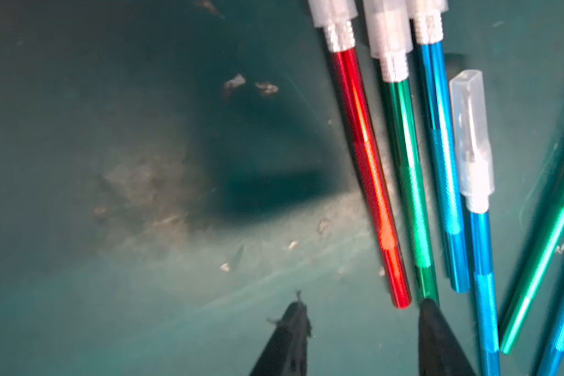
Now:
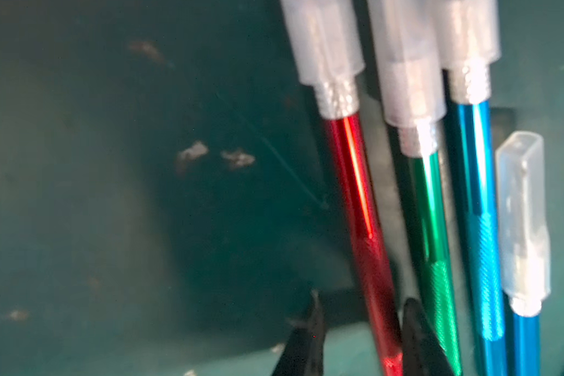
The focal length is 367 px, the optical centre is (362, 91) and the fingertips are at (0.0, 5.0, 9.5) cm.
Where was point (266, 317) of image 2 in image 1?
[285, 213]
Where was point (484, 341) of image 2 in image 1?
[448, 237]
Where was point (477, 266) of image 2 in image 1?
[440, 171]
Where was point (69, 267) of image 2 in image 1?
[140, 171]
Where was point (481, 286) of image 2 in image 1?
[444, 188]
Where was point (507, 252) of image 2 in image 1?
[462, 160]
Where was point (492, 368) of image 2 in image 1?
[455, 260]
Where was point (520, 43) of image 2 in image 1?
[466, 8]
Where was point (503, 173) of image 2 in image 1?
[455, 95]
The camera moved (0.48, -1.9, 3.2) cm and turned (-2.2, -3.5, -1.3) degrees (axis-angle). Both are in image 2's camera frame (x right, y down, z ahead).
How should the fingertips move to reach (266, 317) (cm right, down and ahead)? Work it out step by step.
In image 1: (285, 213)
Lens distortion: small
Without the rotation = (285, 213) rotated by (2.2, 3.5, 1.3) degrees = (306, 195)
Disparity in y = 195 - 317 = -122 px
Pixels from centre = 195 - 91 = 104 px
Depth = (focal length * move down - pixels from centre * move ahead) / disparity = (367 * (-1.9) - 104 * 3.2) / (-122) = (-697.3 - 332.8) / (-122) = -1030.1 / (-122) = 8.4 cm
Right of the camera: about -2.2 cm
Down from the camera: about 4.9 cm
Offset = (right, down, depth) - fingertips = (-2.2, 4.9, 8.4) - (0.0, 5.0, 9.5) = (-2.2, -0.1, -1.1) cm
Would the fingertips close on that exact spot? maybe
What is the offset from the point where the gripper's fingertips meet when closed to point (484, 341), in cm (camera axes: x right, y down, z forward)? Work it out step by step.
In image 1: (448, 237)
Lens distortion: small
Without the rotation = (448, 237) rotated by (2.2, 3.5, 1.3) degrees = (467, 225)
Disparity in y = 225 - 341 = -116 px
Pixels from centre = 225 - 91 = 134 px
Depth = (focal length * move down - pixels from centre * move ahead) / disparity = (367 * (-1.9) - 134 * 3.2) / (-116) = (-697.3 - 428.8) / (-116) = -1126.1 / (-116) = 9.7 cm
Right of the camera: about 3.2 cm
Down from the camera: about 6.2 cm
Offset = (right, down, depth) - fingertips = (3.2, 6.2, 9.7) - (0.0, 5.0, 9.5) = (3.2, 1.2, 0.2) cm
Would the fingertips close on that exact spot? maybe
